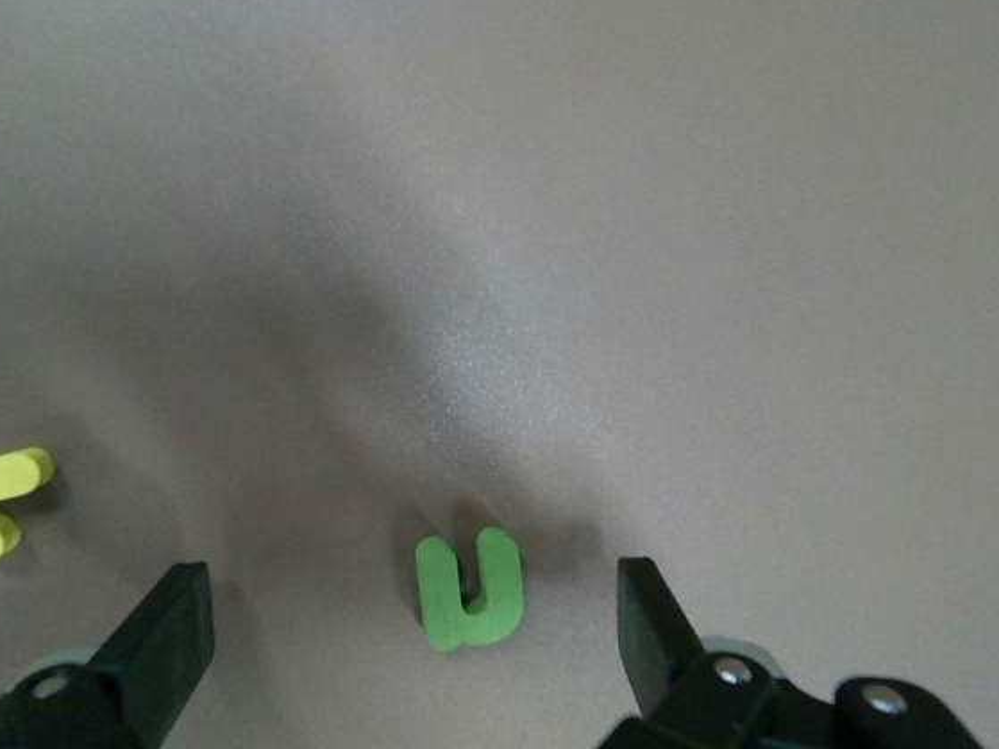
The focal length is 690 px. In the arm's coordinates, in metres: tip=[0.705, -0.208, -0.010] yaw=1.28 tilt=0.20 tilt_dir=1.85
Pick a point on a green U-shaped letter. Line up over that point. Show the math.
Green U-shaped letter: at (472, 626)
Going straight down, the gripper lands at: (415, 574)
Gap right in the image ~ 0.012 m
Gap up in the image ~ -0.008 m
Image right, in the arm's axes = (cos(yaw), sin(yaw)) = (cos(1.28), sin(1.28)) = (0.287, 0.958)
Image up, in the arm's axes = (-sin(yaw), cos(yaw)) = (-0.958, 0.287)
Move = gap right * image right + gap up * image up = 0.012 * (0.287, 0.958) + (-0.008) * (-0.958, 0.287) = (0.011, 0.009) m
Target = tip + move = (0.705, -0.208) + (0.011, 0.009) = (0.716, -0.199) m
Length of the move = sqrt(0.011**2 + 0.009**2) = 0.014 m
Lined up already (within 0.02 m)? 0.014 < 0.02, so yes
